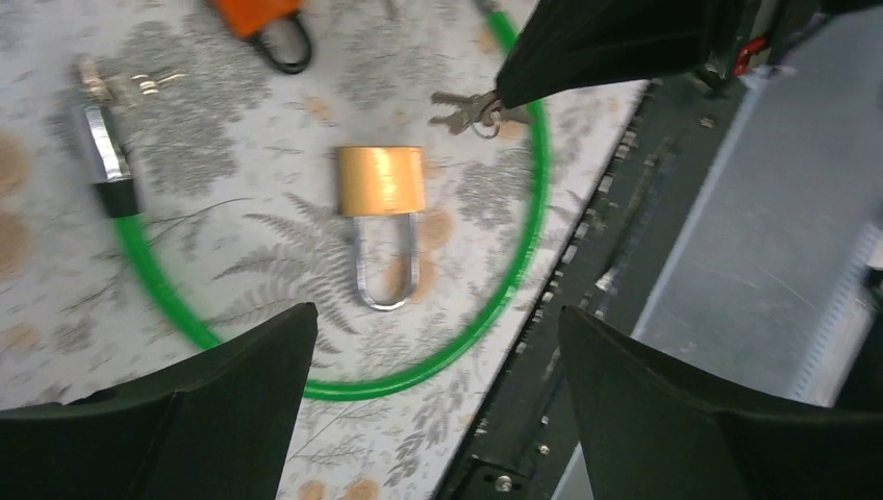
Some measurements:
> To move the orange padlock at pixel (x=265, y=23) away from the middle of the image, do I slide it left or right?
left
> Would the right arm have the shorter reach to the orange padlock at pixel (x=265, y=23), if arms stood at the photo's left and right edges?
no
